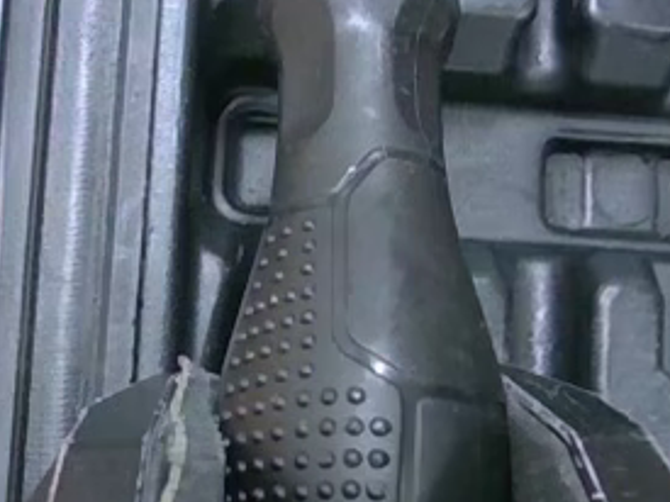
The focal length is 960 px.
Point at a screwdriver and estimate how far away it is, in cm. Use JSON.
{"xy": [366, 491], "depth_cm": 7.7}
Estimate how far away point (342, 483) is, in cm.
7.8
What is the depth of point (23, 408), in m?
0.103
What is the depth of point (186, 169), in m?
0.108
